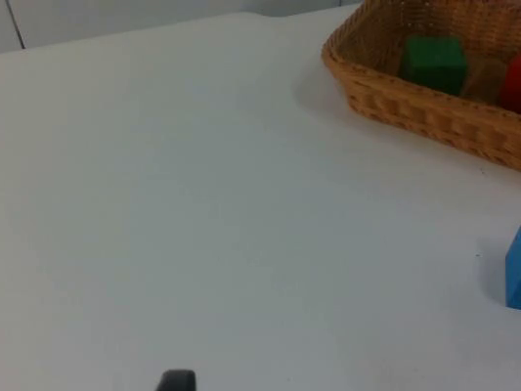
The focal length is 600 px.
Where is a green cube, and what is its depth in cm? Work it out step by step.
Position in the image: (435, 61)
Edges: (404, 55), (467, 69)
Size in the image = sqrt((467 - 404)**2 + (69 - 55)**2) = 65 px
Physical size ~ 5.7 cm
Distance = focal length * physical size / size in the image = 600 * 5.7 / 65 = 52.6 cm
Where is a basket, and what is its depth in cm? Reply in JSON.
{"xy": [363, 51], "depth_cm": 61.4}
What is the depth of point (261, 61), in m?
0.677
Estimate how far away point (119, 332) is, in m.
0.461
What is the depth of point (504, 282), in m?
0.469
